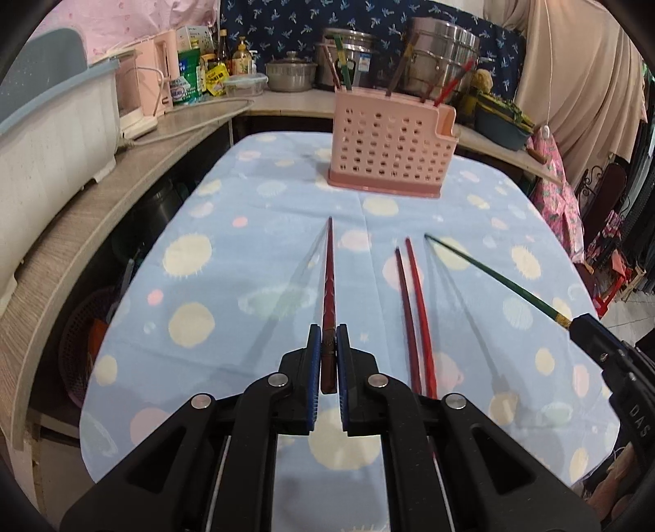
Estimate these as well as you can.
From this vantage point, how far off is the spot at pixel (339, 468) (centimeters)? 13.7 centimeters
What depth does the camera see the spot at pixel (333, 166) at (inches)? 13.8 inches
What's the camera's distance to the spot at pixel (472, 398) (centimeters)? 17.3 centimeters
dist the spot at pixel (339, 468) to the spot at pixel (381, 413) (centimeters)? 12.5 centimeters
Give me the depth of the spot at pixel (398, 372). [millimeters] 191 millimeters
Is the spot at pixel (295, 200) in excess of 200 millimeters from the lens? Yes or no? Yes
